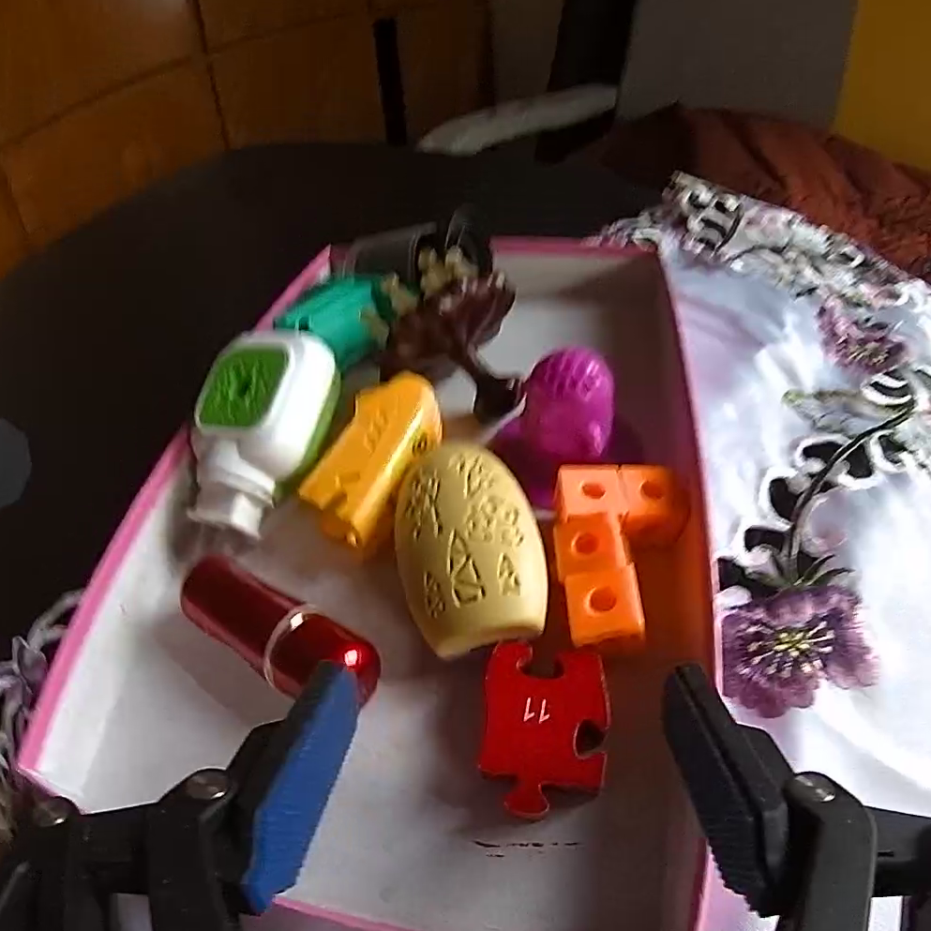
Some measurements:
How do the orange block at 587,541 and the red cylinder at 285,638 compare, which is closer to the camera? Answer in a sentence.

Comparing the orange block at 587,541 with the red cylinder at 285,638, the nearer to the camera is the red cylinder.

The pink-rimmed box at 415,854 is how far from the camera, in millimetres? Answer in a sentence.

The pink-rimmed box at 415,854 lies at roughly 133 mm from the camera.

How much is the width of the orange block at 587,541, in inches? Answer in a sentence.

Edge to edge, the orange block at 587,541 spans 0.8 in.

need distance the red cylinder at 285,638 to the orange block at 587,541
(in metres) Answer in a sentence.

The straight-line distance between the red cylinder at 285,638 and the orange block at 587,541 is 0.091 m.

